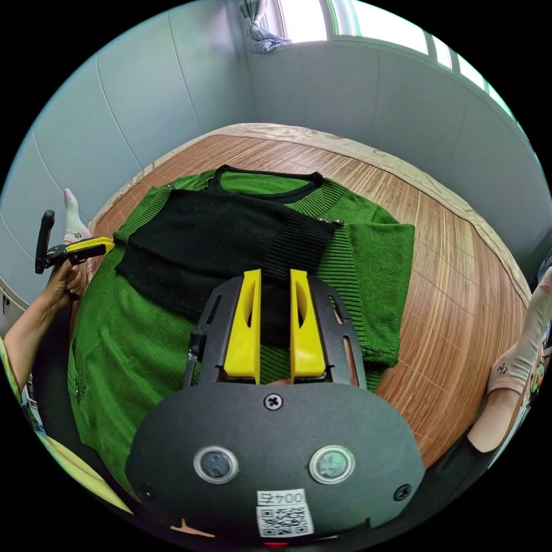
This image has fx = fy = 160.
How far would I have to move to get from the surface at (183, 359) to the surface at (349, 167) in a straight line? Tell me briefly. About 483 mm.
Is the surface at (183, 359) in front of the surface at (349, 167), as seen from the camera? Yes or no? Yes
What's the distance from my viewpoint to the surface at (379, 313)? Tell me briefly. About 154 mm from the camera.
